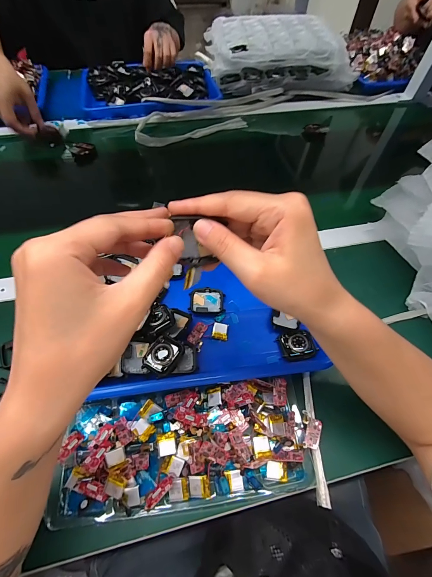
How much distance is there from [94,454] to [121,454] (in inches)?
0.99

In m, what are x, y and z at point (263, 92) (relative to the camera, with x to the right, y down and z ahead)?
(0.117, -0.477, 0.687)

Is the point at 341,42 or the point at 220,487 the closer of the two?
the point at 220,487

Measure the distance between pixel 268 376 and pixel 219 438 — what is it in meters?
0.085

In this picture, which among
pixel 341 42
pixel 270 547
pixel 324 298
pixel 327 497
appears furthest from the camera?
pixel 341 42

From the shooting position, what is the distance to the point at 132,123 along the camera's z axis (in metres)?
0.634

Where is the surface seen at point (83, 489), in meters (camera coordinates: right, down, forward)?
(-0.128, 0.193, 0.271)

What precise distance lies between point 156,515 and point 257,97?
2.640 ft

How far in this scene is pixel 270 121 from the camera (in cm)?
76.3

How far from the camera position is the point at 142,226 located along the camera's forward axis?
0.561 feet

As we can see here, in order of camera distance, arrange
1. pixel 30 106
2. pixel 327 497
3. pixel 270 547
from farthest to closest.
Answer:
pixel 30 106
pixel 270 547
pixel 327 497

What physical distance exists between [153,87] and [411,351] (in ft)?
2.417

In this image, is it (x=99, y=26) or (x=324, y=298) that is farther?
(x=99, y=26)

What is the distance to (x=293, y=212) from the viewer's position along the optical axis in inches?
6.80

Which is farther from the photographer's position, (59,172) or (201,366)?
(59,172)

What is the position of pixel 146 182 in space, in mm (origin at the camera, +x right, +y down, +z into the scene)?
(-260, -397, 1058)

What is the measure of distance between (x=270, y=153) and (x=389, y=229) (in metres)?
1.714

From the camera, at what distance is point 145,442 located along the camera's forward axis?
29.2 cm

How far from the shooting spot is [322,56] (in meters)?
0.667

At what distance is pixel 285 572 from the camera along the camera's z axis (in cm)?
33.6

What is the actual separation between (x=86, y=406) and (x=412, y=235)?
443 mm

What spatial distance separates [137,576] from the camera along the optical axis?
0.376 metres

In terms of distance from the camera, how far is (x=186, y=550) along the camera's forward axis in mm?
385
